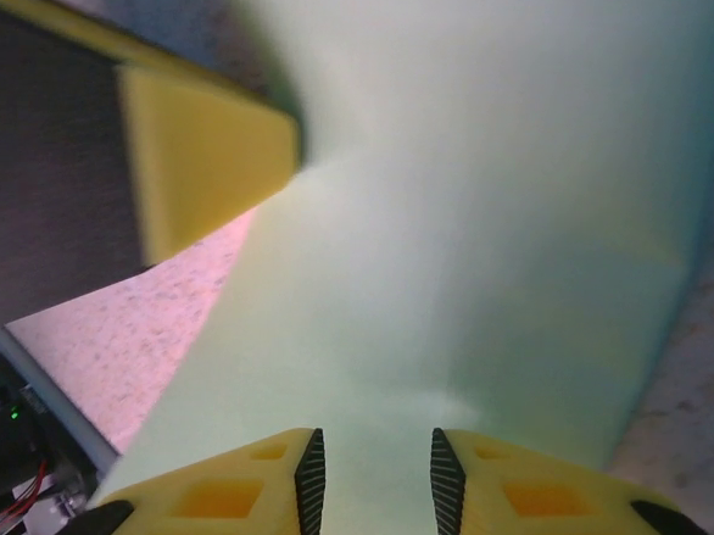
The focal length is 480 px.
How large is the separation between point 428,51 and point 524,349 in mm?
57

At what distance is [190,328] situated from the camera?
17.8 centimetres

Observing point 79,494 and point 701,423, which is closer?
point 701,423

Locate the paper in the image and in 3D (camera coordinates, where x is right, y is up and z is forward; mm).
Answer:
[467, 219], at (21, 9, 89)

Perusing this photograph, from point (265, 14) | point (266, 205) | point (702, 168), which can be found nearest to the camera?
point (702, 168)

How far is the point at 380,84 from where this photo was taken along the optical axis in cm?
9.3

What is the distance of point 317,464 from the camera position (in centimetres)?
8.6

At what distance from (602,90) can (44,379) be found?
1.418ft

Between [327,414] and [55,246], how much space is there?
84 millimetres

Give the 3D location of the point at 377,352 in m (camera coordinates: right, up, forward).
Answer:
(0.005, -0.021, 0.116)

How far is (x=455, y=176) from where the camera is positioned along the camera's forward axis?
0.088m

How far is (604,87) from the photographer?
0.223 feet

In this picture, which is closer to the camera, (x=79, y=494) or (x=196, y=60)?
(x=196, y=60)

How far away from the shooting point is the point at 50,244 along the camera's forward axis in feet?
0.273

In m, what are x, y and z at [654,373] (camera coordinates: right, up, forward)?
(0.048, -0.017, 0.075)

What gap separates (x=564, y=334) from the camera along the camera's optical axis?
82 millimetres

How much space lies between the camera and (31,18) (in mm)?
73
